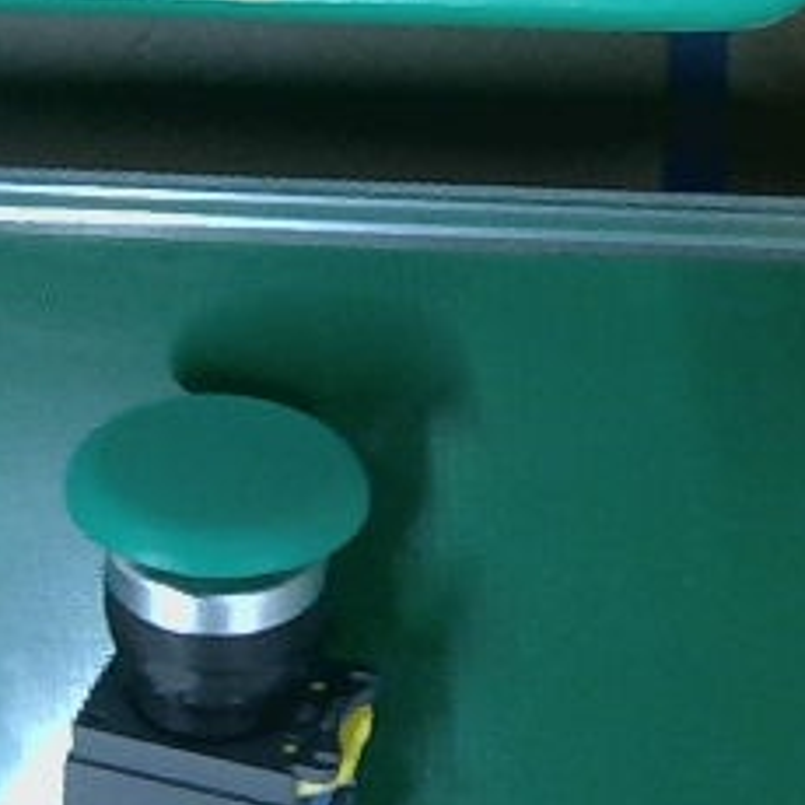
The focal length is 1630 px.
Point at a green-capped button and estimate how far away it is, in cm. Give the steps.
Location: (201, 488)
Edge pixels: (68, 488), (365, 488)
Size in pixels = 365 - 68 = 297 px
Physical size ≈ 3.9 cm
Distance from the camera = focal length × physical size / size in pixels = 1630 × 3.9 / 297 = 21.4 cm
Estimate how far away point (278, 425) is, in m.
0.224
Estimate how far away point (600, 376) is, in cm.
21.5
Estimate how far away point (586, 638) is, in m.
0.227
